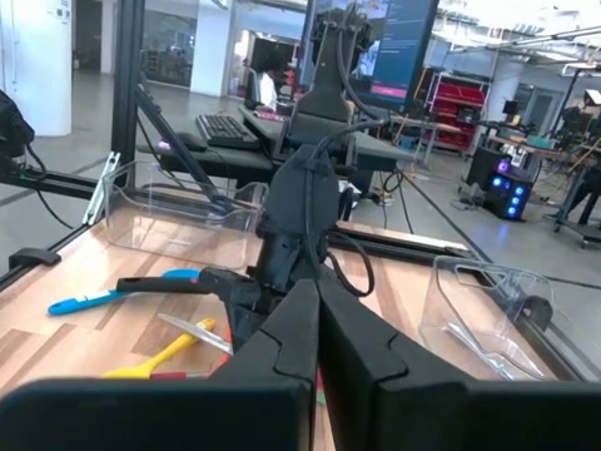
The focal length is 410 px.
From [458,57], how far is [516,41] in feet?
2.126

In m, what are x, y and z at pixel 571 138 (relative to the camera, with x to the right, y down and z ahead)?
(2.792, -0.899, 4.320)

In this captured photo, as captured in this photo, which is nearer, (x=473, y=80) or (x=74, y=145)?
(x=74, y=145)

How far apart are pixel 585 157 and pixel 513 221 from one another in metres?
0.903

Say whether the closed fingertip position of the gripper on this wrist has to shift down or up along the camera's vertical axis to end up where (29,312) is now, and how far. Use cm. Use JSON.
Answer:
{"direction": "down", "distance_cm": 8.2}

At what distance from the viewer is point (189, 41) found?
443.3 centimetres

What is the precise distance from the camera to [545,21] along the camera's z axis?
15.854 feet

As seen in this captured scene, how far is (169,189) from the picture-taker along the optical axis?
0.784 metres

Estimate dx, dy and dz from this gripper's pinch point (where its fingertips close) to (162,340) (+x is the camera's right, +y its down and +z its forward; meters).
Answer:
(-0.165, 0.114, 0.351)

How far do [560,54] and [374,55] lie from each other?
5.023 m

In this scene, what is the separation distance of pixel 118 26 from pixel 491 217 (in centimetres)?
458.4

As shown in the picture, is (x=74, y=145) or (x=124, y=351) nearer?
(x=124, y=351)

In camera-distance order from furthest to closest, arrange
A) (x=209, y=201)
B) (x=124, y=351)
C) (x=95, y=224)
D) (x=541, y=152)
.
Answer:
(x=541, y=152) → (x=209, y=201) → (x=95, y=224) → (x=124, y=351)

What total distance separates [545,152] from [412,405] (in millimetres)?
5100

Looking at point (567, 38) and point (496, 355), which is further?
point (567, 38)

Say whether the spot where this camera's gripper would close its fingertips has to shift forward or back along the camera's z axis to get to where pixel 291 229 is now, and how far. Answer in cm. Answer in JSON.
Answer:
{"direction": "forward", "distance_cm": 23.9}

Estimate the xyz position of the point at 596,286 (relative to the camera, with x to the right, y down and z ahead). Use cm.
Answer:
(228.8, 47.1, 324.8)

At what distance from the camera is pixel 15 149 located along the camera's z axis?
75.7 cm

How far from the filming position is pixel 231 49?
4.522 meters

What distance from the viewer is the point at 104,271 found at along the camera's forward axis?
566 millimetres

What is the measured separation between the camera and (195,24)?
4385 mm

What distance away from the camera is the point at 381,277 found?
2.418 ft

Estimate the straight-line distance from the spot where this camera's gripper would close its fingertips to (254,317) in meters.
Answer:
0.285

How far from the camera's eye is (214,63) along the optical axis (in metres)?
4.514

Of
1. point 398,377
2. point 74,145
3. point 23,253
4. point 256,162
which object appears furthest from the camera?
point 74,145

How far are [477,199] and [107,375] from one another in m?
5.013

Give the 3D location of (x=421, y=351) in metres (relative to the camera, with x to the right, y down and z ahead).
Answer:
(0.019, 0.020, 0.066)
